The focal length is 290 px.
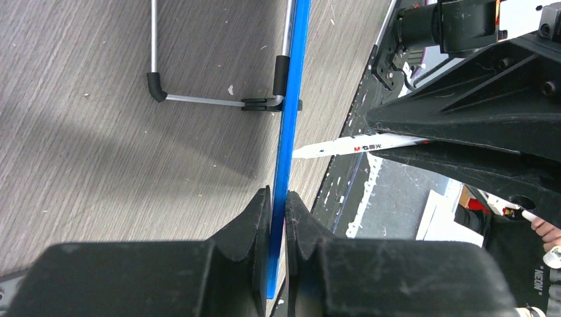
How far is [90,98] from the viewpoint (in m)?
0.23

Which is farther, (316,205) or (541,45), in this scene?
(316,205)

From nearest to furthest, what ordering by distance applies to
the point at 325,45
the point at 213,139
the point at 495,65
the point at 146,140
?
the point at 495,65 < the point at 146,140 < the point at 213,139 < the point at 325,45

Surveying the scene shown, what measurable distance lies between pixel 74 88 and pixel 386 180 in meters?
0.49

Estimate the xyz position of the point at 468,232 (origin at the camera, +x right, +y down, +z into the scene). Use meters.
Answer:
(0.581, 0.224, 0.873)

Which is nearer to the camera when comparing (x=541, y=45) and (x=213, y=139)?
(x=541, y=45)

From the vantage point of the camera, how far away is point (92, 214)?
24.1cm

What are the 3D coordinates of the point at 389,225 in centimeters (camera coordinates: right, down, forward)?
(22.1, 13.2, 57.5)

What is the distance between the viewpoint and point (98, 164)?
0.24 meters

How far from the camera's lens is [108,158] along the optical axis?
0.793ft

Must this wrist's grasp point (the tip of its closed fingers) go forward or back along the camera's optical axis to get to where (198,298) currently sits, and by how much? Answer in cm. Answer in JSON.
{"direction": "back", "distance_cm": 11.0}

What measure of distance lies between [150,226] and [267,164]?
0.485 ft

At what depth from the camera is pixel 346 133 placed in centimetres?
44.3

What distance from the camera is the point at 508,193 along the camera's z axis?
0.446 feet

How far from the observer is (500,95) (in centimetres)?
13.7

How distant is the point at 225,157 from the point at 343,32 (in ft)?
0.82

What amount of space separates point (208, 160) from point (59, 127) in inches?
5.08

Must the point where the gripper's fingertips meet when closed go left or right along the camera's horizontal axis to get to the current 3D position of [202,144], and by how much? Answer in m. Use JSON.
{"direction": "left", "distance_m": 0.078}

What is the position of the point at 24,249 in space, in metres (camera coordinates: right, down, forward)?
(-0.195, 0.068, 0.216)

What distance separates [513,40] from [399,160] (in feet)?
0.26

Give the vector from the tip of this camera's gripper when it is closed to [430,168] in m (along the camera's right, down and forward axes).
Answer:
(0.085, -0.014, 0.007)

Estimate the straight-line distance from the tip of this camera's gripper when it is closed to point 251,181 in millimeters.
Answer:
195

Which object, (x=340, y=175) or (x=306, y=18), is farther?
(x=340, y=175)

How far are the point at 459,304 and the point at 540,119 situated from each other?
11.7 cm

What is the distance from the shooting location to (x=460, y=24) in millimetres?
383

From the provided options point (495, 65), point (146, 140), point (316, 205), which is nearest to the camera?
point (495, 65)

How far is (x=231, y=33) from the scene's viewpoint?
29.4 cm
